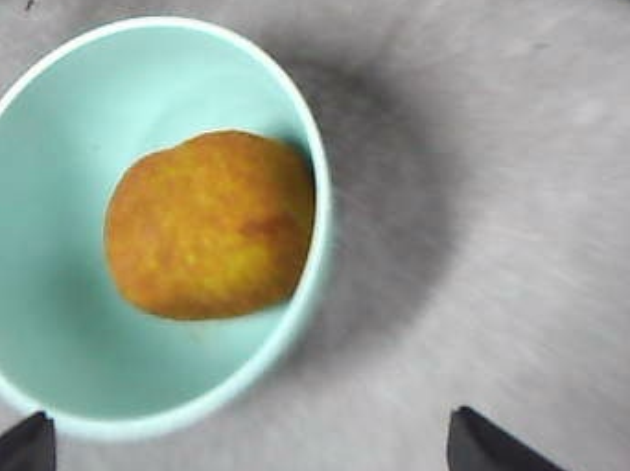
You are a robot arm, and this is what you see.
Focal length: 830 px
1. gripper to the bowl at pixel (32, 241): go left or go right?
left
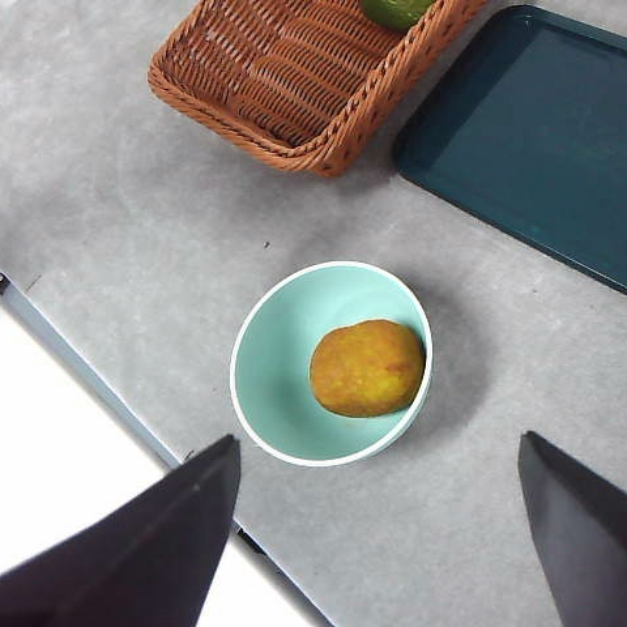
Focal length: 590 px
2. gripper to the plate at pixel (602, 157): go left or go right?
right
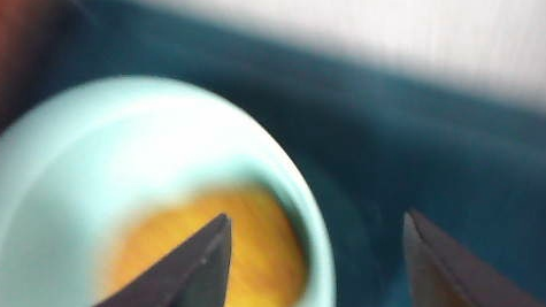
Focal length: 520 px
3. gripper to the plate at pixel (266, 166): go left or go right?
left
